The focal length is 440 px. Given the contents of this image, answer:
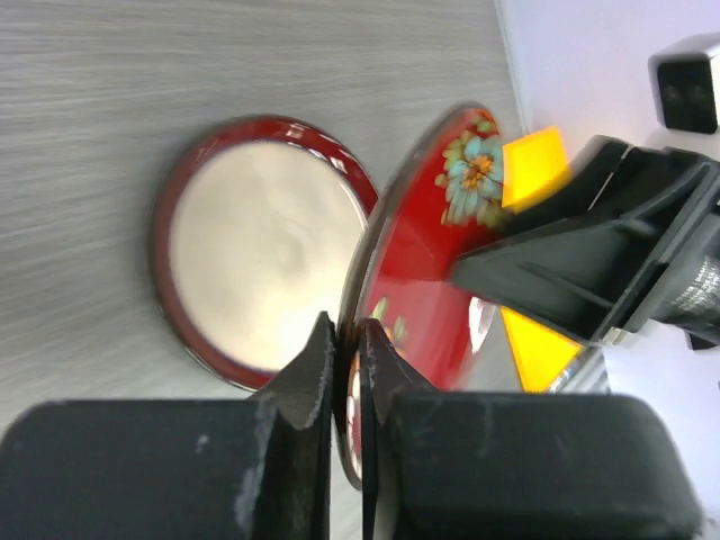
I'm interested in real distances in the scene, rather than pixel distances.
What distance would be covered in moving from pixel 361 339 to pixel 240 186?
0.728ft

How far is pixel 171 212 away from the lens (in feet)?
0.901

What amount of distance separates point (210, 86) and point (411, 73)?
22.1cm

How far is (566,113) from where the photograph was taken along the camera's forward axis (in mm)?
635

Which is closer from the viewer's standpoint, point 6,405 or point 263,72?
point 6,405

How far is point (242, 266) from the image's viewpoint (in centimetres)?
30.6

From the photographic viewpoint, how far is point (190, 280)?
11.12 inches

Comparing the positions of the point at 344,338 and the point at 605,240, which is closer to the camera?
the point at 344,338

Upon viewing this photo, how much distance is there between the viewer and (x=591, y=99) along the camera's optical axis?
0.606 metres

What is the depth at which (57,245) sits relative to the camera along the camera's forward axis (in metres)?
0.246

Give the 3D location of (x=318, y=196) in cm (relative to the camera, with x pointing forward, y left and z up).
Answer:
(35.3, 3.4, 6.1)

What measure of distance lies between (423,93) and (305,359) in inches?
16.50

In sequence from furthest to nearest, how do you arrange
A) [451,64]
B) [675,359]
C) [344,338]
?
[675,359] → [451,64] → [344,338]

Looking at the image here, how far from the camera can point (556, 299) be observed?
215mm

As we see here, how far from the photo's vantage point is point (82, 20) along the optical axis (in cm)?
25.9

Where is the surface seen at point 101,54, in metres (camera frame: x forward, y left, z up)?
(0.265, 0.157, 0.132)

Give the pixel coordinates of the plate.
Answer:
(428, 259)

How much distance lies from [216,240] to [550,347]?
1.562 ft
